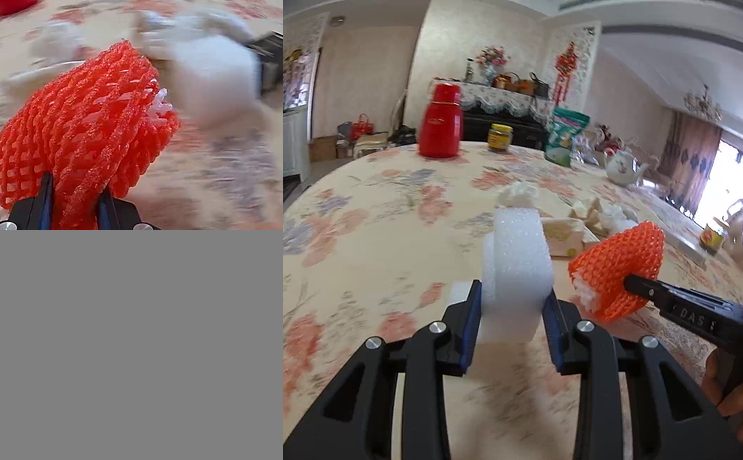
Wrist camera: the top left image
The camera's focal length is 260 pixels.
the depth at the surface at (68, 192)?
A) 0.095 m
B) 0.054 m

A) 0.095 m

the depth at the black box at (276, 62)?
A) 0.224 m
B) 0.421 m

A) 0.224 m

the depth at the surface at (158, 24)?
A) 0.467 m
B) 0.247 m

B) 0.247 m

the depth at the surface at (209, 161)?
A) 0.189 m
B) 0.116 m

A) 0.189 m

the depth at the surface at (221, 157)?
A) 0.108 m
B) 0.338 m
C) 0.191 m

C) 0.191 m

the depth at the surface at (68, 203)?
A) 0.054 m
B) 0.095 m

B) 0.095 m

